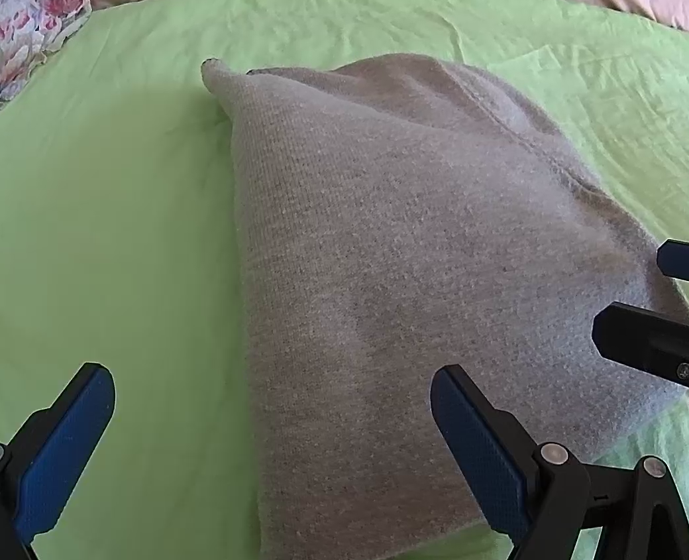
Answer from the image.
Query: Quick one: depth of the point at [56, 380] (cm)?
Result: 17.1 centimeters
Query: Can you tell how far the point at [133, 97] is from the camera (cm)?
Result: 30.6 centimeters
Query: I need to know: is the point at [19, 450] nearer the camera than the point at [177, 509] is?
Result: yes
